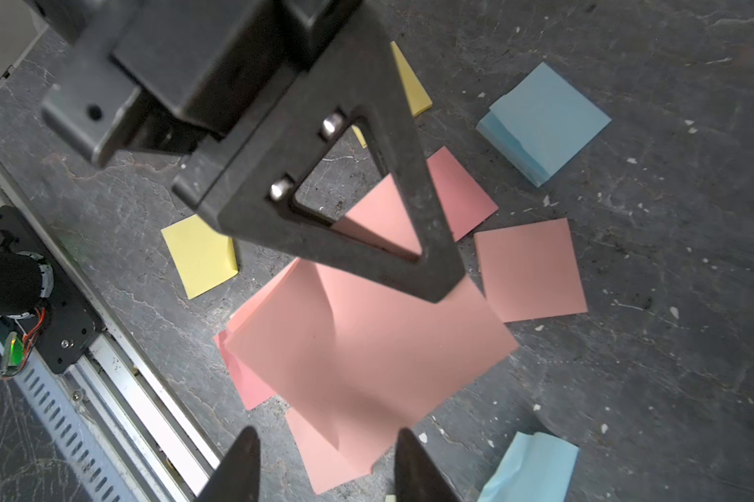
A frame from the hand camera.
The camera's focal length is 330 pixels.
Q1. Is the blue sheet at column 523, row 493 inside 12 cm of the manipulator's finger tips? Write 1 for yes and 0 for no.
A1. 0

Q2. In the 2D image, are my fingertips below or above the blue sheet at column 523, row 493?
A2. above

